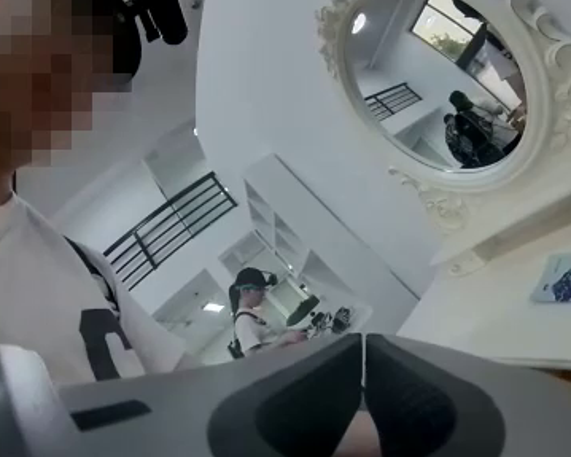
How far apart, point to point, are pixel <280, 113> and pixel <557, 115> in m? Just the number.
1.19
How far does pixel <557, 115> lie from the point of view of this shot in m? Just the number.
0.24
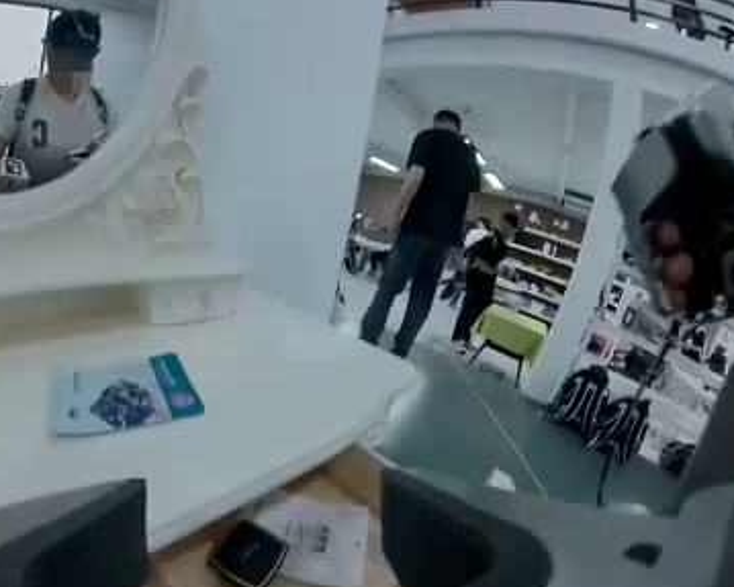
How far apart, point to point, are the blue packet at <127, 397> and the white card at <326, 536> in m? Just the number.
0.28
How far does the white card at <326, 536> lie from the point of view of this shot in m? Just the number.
0.30
